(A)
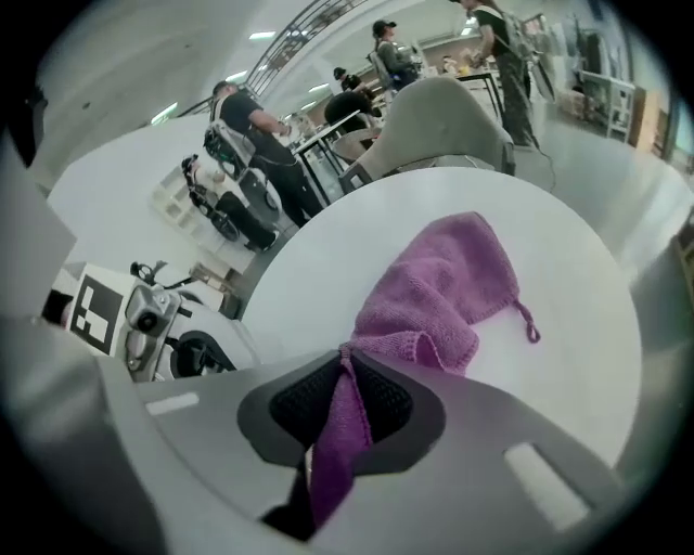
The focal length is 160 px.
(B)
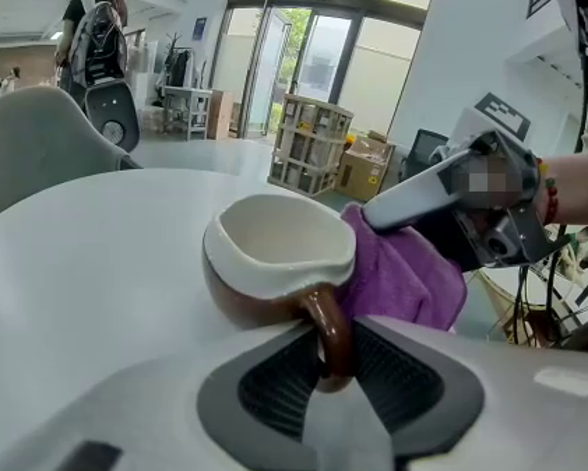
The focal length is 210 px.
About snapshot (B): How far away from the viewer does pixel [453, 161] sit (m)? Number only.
0.117
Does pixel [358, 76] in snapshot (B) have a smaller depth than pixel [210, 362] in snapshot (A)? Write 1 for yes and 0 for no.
0
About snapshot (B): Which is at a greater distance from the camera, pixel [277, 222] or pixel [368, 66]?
pixel [368, 66]
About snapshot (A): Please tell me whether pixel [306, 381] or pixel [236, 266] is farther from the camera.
pixel [236, 266]
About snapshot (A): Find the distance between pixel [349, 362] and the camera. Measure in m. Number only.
0.104
